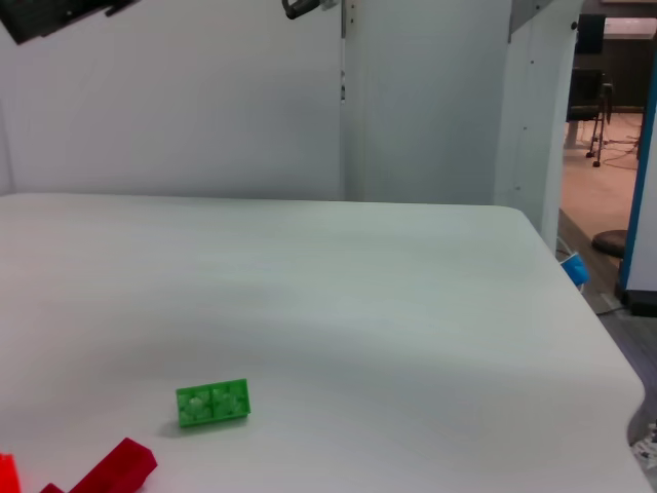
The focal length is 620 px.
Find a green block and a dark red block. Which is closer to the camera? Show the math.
Green block: at (213, 402), depth ≈ 28.4 cm
Dark red block: at (113, 466), depth ≈ 23.6 cm
Depths: 23.6 < 28.4
Closer to the camera: dark red block
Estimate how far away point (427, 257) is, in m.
0.51
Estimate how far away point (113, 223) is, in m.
0.62
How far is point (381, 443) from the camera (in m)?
0.27
